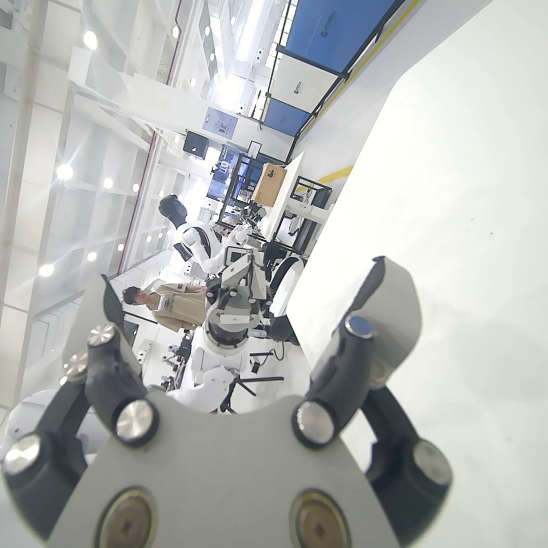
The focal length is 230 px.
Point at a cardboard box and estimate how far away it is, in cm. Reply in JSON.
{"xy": [272, 177], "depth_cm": 186.0}
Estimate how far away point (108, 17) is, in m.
2.940
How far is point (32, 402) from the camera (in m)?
0.453
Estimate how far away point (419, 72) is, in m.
0.401
